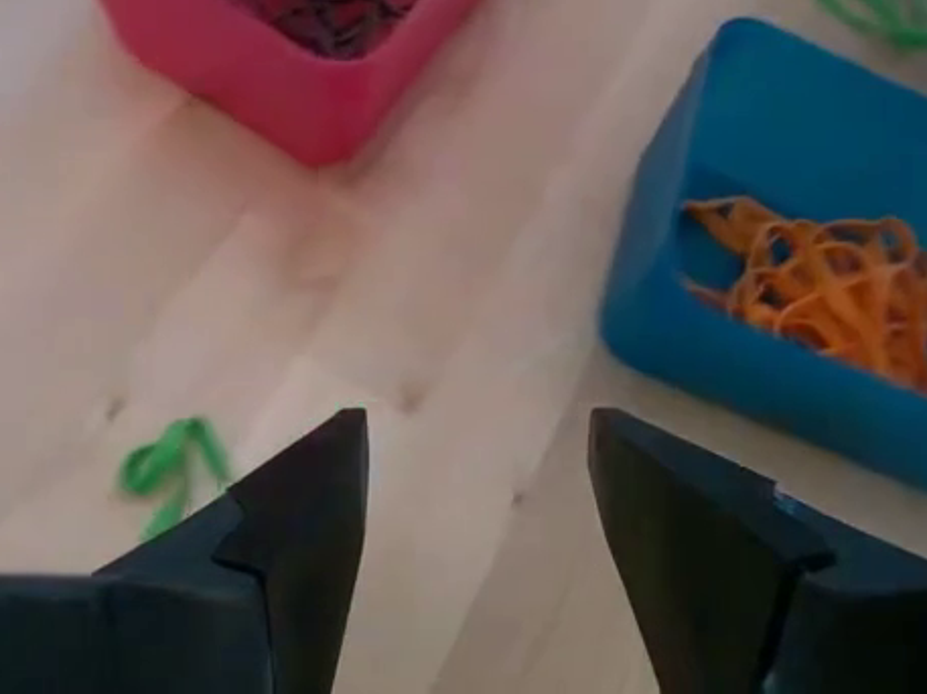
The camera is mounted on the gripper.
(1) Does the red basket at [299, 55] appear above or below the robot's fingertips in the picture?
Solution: The red basket at [299, 55] appears above the robot's fingertips in the picture.
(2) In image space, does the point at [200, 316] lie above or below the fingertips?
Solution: The point at [200, 316] appears above the fingertips in the picture.
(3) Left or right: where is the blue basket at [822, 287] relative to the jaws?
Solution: Right.
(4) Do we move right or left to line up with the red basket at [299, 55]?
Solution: Pretty sure it's left.
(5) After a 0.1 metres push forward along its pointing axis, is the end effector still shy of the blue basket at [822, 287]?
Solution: Yes
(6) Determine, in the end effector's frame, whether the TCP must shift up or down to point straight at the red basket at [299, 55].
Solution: Move up.
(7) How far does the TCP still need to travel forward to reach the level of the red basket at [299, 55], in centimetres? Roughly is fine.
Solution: About 11 centimetres.
